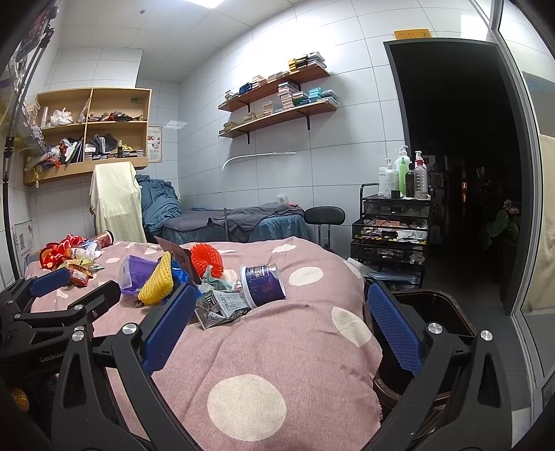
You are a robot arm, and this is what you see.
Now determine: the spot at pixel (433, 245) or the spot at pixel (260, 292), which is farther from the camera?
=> The spot at pixel (433, 245).
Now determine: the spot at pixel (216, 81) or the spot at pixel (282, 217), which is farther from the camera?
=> The spot at pixel (216, 81).
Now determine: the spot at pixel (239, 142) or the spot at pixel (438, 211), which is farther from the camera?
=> The spot at pixel (438, 211).
